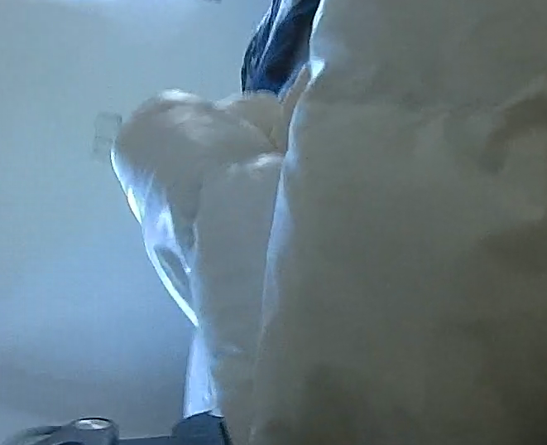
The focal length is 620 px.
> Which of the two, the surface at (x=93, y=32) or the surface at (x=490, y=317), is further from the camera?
the surface at (x=93, y=32)
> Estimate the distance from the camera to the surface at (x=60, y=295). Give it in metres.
~2.35 meters
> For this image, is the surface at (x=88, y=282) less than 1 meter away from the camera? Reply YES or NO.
NO
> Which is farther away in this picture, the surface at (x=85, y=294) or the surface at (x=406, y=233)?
the surface at (x=85, y=294)
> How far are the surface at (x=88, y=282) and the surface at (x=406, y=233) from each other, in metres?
~2.39 meters
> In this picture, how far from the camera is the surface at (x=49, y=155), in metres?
~2.22 meters
